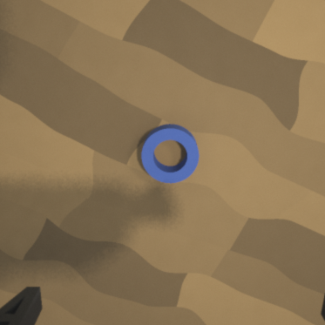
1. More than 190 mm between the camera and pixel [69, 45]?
yes
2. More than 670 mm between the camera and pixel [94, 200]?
no
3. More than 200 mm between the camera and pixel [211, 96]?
yes
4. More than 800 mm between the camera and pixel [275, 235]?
no
